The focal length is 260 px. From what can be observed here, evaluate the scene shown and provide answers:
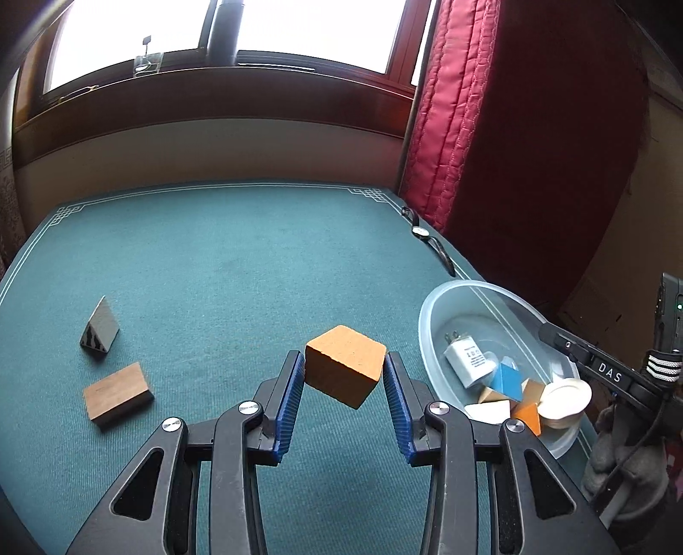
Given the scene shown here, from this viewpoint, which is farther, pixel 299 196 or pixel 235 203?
pixel 299 196

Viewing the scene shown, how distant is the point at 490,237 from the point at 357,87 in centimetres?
43.1

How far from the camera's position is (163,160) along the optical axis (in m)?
0.393

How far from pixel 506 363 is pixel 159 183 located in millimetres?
662

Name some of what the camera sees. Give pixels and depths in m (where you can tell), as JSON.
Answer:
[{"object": "green table mat", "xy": [213, 265], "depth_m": 0.266}, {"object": "clear plastic bowl", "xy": [427, 316]}, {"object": "white charger", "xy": [467, 356], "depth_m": 0.217}, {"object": "brown wooden block", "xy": [117, 394]}, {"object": "red quilted panel", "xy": [469, 127], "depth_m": 0.338}, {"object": "orange wooden cube", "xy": [343, 364]}]

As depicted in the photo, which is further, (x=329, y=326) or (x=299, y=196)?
(x=299, y=196)

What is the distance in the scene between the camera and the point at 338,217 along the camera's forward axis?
1.350ft

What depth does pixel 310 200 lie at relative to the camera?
0.440m

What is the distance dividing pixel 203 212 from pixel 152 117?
27.4 centimetres

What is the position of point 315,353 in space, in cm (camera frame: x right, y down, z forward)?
(-1.1, 2.7, 10.6)

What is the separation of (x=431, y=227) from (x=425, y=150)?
0.161m

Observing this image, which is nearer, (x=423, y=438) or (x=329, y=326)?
(x=423, y=438)

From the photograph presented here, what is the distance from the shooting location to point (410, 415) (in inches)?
3.00

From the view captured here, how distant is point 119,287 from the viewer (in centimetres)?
20.6

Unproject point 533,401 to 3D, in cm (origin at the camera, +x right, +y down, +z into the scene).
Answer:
(19.0, 11.1, 19.1)

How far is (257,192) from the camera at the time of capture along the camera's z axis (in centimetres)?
42.6

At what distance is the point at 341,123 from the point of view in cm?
48.9

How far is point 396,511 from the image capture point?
5.02 inches
